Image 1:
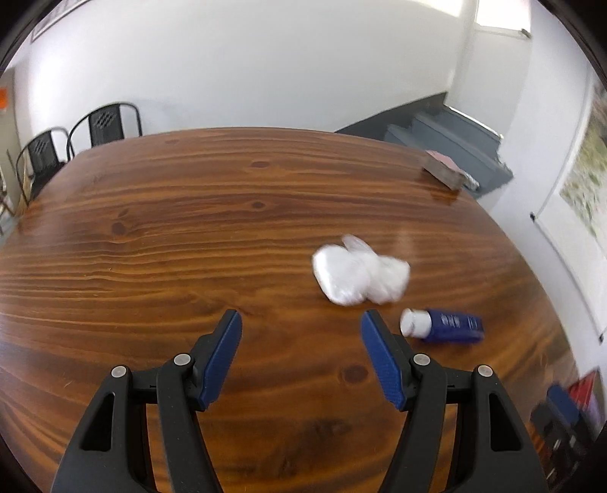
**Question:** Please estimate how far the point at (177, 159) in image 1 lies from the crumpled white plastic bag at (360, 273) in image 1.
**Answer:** Close to 0.34 m.

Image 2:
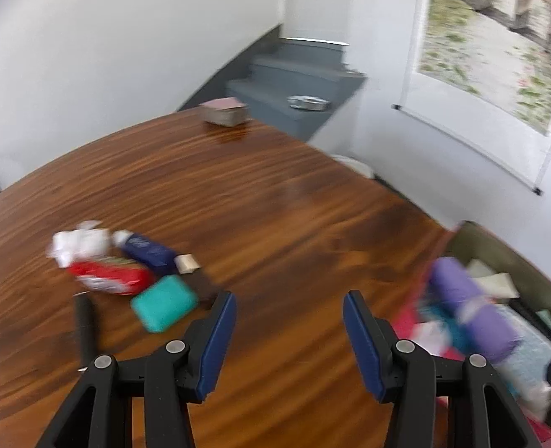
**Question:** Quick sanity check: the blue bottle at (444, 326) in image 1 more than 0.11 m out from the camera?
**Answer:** yes

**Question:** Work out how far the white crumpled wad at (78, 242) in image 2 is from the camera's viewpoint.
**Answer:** I'd say 0.23 m.

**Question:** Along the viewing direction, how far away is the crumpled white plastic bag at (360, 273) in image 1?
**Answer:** Roughly 0.17 m from the viewpoint.

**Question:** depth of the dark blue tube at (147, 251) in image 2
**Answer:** 0.24 m, roughly.

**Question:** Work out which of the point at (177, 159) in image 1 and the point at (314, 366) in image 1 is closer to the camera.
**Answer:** the point at (314, 366) in image 1

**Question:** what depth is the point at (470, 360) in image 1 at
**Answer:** The camera is 0.16 m from the point at (470, 360) in image 1.

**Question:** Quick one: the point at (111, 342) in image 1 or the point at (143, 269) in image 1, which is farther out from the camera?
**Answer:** My answer is the point at (143, 269) in image 1.

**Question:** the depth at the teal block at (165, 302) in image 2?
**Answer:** 0.20 m, roughly.

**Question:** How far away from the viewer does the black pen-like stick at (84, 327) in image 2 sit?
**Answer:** That's 0.17 m.

